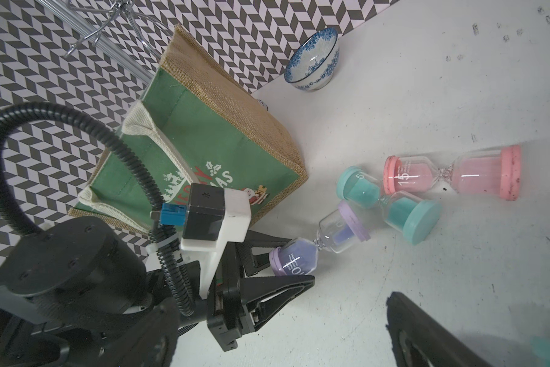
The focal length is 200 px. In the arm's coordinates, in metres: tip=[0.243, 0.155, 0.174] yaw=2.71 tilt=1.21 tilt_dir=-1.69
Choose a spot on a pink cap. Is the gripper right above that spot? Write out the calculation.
Pink cap: pixel (512, 152)
Where the gripper would land: (377, 333)
Gap right in the picture ≈ 0.149 m
Gap up in the picture ≈ 0.110 m
Picture right, in the arm's axes = (cos(yaw), sin(yaw)) = (cos(2.71), sin(2.71)) = (-0.908, 0.418)
Picture up, in the arm's axes = (-sin(yaw), cos(yaw)) = (-0.418, -0.908)
Move = gap right · picture right + gap up · picture up = 0.149 · (-0.908, 0.418) + 0.110 · (-0.418, -0.908) = (-0.181, -0.038) m
Target = tip + move = (0.243, 0.155) + (-0.181, -0.038) = (0.062, 0.117) m
Distance to move = √((-0.181)² + (-0.038)²) = 0.185 m
Lined up (within 0.02 m)? 0.185 ≥ 0.02, so no
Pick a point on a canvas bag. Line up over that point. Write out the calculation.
Canvas bag: pixel (237, 149)
Where the gripper would land: (377, 333)
Gap right in the picture ≈ -0.096 m
Gap up in the picture ≈ 0.198 m
Picture right, in the arm's axes = (cos(yaw), sin(yaw)) = (cos(2.71), sin(2.71)) = (-0.908, 0.418)
Picture up, in the arm's axes = (-sin(yaw), cos(yaw)) = (-0.418, -0.908)
Move = gap right · picture right + gap up · picture up = -0.096 · (-0.908, 0.418) + 0.198 · (-0.418, -0.908) = (0.004, -0.220) m
Target = tip + move = (0.243, 0.155) + (0.004, -0.220) = (0.247, -0.065) m
Distance to move = √(0.004² + (-0.220)²) = 0.220 m
Already lined up (within 0.02 m)? 0.220 ≥ 0.02, so no
